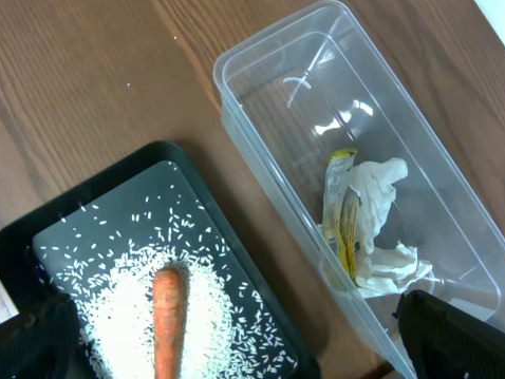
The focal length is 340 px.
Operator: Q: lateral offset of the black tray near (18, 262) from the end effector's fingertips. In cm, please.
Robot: 20.1 centimetres left.
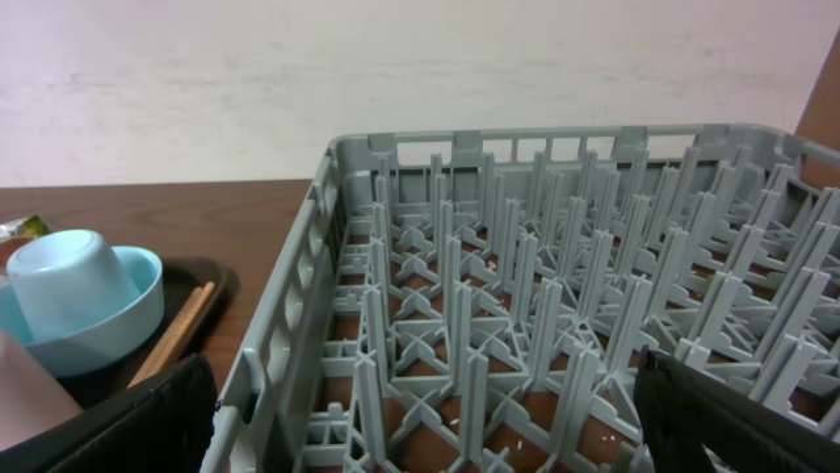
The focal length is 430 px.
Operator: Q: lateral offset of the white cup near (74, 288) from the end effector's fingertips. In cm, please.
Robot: 23.4 centimetres left.
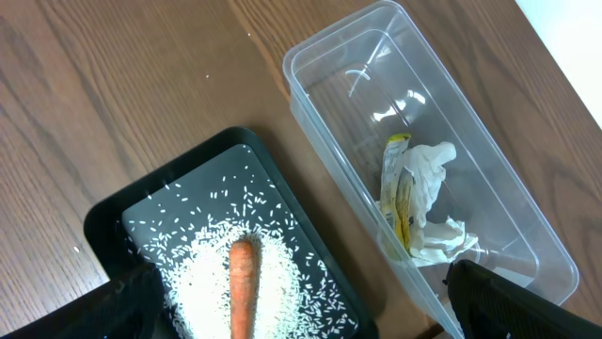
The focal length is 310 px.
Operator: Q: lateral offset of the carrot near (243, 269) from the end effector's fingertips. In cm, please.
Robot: 6.0 centimetres left.
